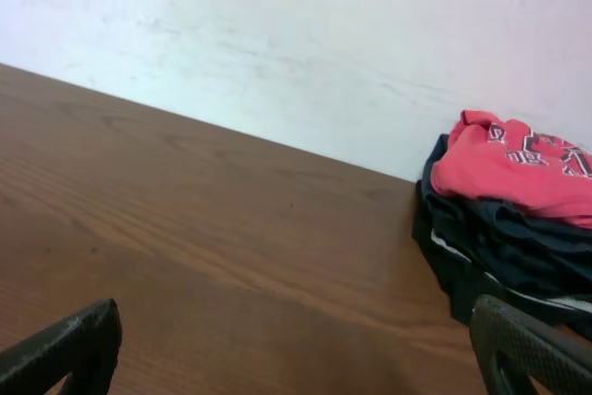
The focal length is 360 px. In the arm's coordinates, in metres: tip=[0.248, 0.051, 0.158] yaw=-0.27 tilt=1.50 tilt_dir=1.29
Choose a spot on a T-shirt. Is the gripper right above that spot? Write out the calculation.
T-shirt: at (526, 169)
Spot straight below the gripper: below the image
Error right in the image: about 0.256 m
Error up in the image: about 0.281 m
Image right, in the arm's axes = (cos(yaw), sin(yaw)) = (cos(-0.27), sin(-0.27)) = (0.964, -0.267)
Image up, in the arm's axes = (-sin(yaw), cos(yaw)) = (0.267, 0.964)
Move = error right * image right + error up * image up = 0.256 * (0.964, -0.267) + 0.281 * (0.267, 0.964) = (0.322, 0.203) m
Target = tip + move = (0.248, 0.051) + (0.322, 0.203) = (0.570, 0.254) m
Length of the move = sqrt(0.322^2 + 0.203^2) = 0.381 m
Lined up (within 0.02 m)? 0.381 >= 0.02, so no
